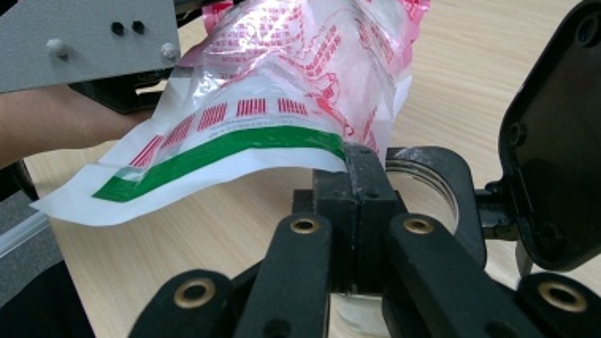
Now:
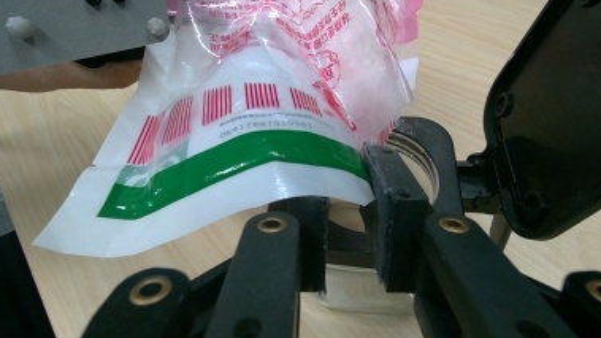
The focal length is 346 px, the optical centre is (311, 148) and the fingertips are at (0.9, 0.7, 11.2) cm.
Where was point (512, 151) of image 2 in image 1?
[528, 181]
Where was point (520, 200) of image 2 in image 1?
[538, 230]
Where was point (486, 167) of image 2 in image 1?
[504, 194]
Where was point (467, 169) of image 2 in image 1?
[485, 197]
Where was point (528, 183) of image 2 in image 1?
[545, 213]
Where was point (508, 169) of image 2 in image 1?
[524, 198]
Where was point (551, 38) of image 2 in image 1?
[557, 73]
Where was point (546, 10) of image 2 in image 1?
[550, 45]
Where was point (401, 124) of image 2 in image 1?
[419, 154]
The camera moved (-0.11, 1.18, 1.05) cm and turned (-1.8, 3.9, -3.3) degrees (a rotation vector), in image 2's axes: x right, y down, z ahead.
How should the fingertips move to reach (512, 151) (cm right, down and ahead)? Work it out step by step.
In image 1: (528, 181)
Lens distortion: small
Without the rotation = (528, 181) rotated by (1.8, -3.9, 3.3) degrees = (494, 180)
Parallax in y = 180 - 151 = 29 px
Pixels from centre = 180 - 148 = 32 px
Depth = (focal length × move down - pixels from centre × move ahead) / parallax = (346 × 1.18 - 32 × 1.05) / 29 = (408.28 - 33.6) / 29 = 374.68 / 29 = 12.9 cm
Right of the camera = (x - centre x) × depth / focal length = (512 - 311) × 12.9 / 346 = 7.5 cm
Down from the camera = (y - centre y) × depth / focal length = (151 - 148) × 12.9 / 346 = 0.1 cm
From the fingertips = (right, down, depth) - fingertips = (7.5, 0.1, 12.9) - (0.9, 0.7, 11.2) = (6.6, -0.6, 1.7) cm
Between the fingers? no
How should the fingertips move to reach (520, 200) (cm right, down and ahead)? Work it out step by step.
In image 1: (538, 230)
Lens distortion: small
Without the rotation = (538, 230) rotated by (1.8, -3.9, 3.3) degrees = (500, 227)
Parallax in y = 227 - 200 = 27 px
Pixels from centre = 227 - 148 = 79 px
Depth = (focal length × move down - pixels from centre × move ahead) / parallax = (346 × 1.18 - 79 × 1.05) / 27 = (408.28 - 82.95) / 27 = 325.33 / 27 = 12.0 cm
Right of the camera = (x - centre x) × depth / focal length = (520 - 311) × 12.0 / 346 = 7.2 cm
Down from the camera = (y - centre y) × depth / focal length = (200 - 148) × 12.0 / 346 = 1.8 cm
From the fingertips = (right, down, depth) - fingertips = (7.2, 1.8, 12.0) - (0.9, 0.7, 11.2) = (6.3, 1.1, 0.8) cm
Between the fingers? no
